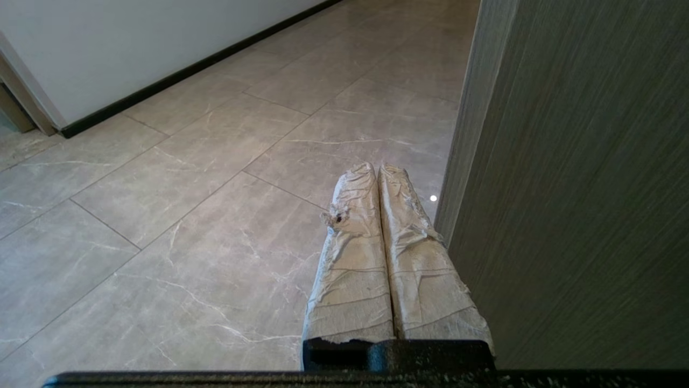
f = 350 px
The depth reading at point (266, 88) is 1.66 meters.
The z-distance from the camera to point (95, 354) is 0.79 meters.
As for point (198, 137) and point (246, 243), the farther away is point (198, 137).
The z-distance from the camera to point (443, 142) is 1.32 meters.
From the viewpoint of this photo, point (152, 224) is 1.07 meters away.
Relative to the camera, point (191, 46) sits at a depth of 1.74 meters.
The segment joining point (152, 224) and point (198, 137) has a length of 0.45 meters.
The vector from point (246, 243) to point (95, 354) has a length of 0.42 meters.
